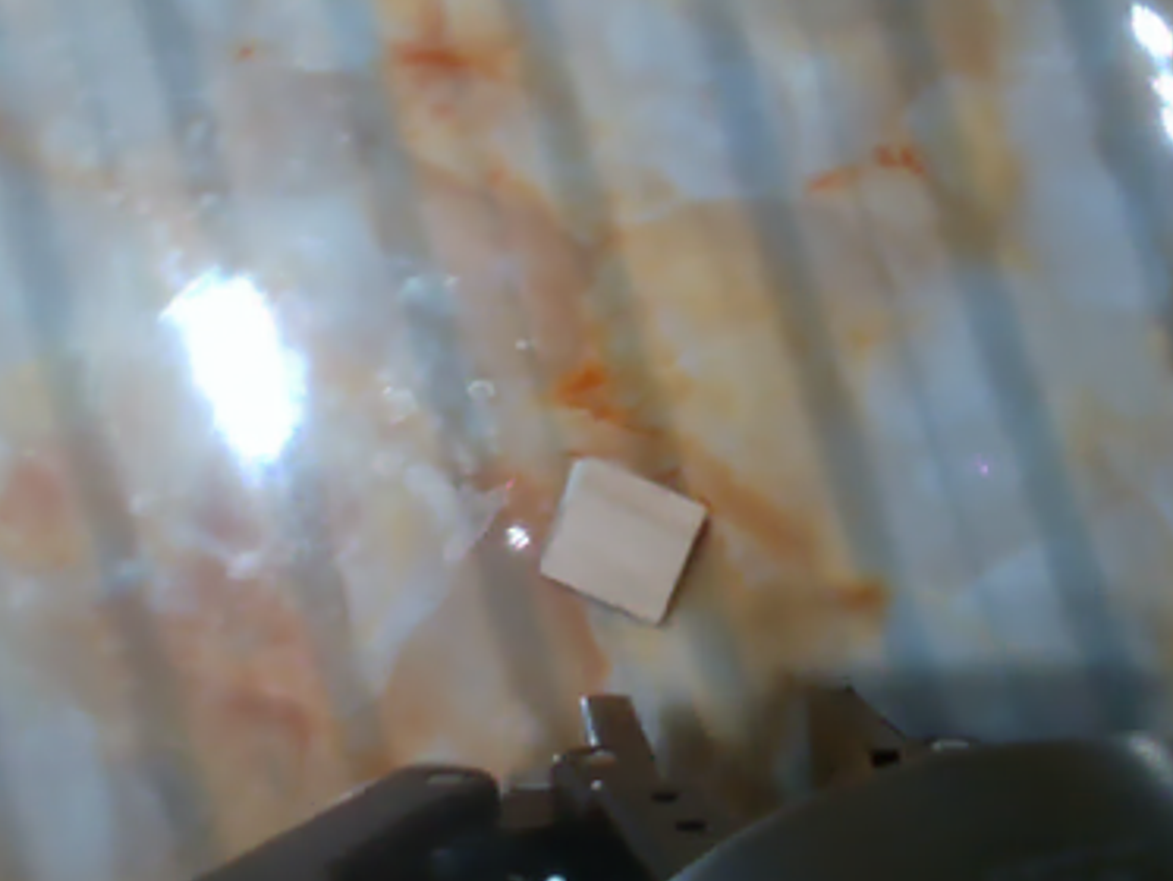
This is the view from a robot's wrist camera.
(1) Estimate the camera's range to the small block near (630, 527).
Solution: Around 32.3 cm
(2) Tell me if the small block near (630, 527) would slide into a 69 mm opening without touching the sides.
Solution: Yes
